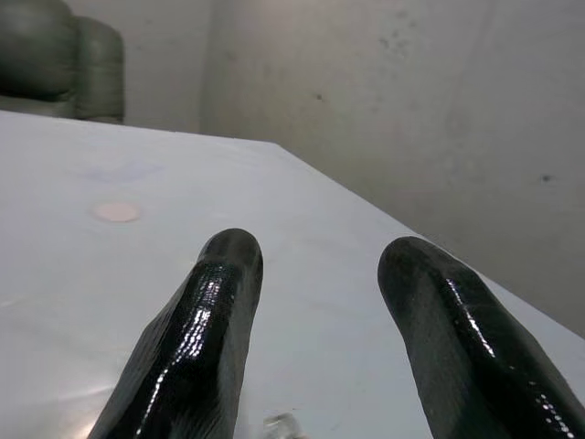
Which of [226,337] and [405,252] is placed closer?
[226,337]

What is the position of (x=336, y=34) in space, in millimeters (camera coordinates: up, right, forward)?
(455, 92, 915)

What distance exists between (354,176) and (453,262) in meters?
0.815

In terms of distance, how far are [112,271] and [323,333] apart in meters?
0.177

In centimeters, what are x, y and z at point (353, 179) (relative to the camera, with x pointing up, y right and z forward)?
(9.3, 12.8, 88.6)

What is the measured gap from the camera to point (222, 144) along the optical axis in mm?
796

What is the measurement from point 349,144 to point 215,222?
0.544 meters

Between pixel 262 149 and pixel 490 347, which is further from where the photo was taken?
pixel 262 149

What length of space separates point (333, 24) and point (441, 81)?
33.1cm

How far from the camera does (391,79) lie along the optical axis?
2.684 ft

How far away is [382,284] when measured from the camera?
10.4cm

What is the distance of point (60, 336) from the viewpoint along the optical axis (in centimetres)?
22.8

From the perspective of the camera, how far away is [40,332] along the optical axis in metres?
0.226

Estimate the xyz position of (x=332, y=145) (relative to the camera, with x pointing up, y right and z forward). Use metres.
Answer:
(0.182, 0.082, 0.934)

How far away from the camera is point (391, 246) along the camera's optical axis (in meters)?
0.103

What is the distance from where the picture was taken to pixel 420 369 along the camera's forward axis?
0.080m

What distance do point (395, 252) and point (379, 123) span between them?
0.788 meters

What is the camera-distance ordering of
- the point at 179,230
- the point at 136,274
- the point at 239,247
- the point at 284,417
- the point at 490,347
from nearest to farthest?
the point at 490,347
the point at 239,247
the point at 284,417
the point at 136,274
the point at 179,230

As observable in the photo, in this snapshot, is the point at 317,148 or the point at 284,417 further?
the point at 317,148

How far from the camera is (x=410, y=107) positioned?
0.799 metres

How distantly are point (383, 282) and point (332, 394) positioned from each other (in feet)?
0.553

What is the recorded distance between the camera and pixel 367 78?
0.854 m

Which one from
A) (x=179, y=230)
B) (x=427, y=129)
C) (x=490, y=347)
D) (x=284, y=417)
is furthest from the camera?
(x=427, y=129)
